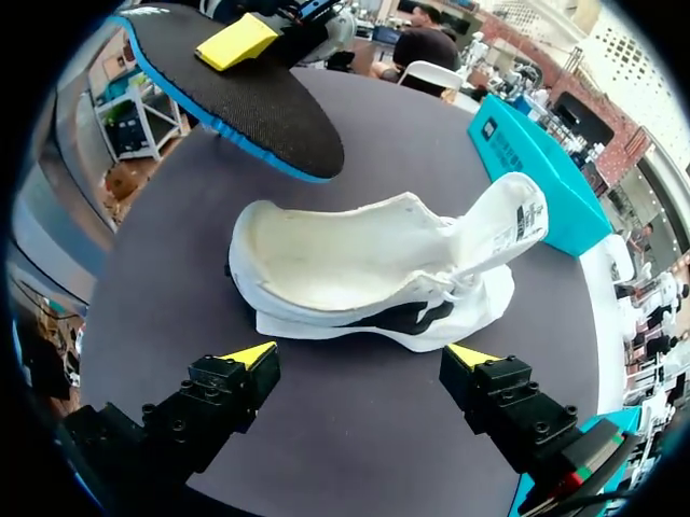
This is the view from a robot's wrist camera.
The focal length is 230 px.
Quick one: depth of the insole at x=233, y=97? Answer: 6.0 centimetres
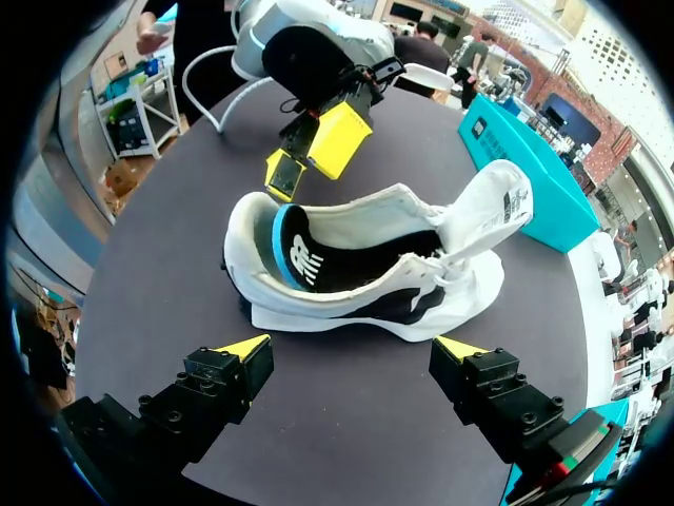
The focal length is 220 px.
Quick one: depth of the spot at x=500, y=213? Answer: 12.6 centimetres
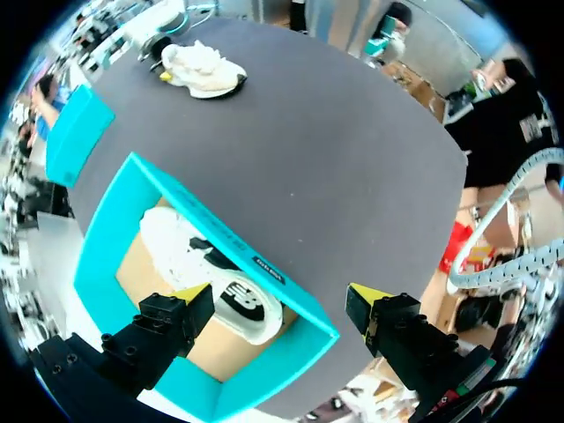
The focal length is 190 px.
Quick one: depth of the boxed shoe at x=204, y=265? Answer: 22.5 centimetres
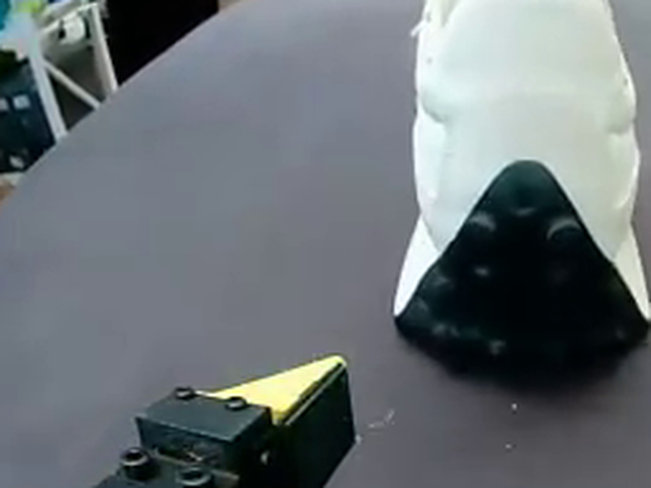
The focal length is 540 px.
Quick one: depth of the spot at x=504, y=115? Answer: 12.0 centimetres
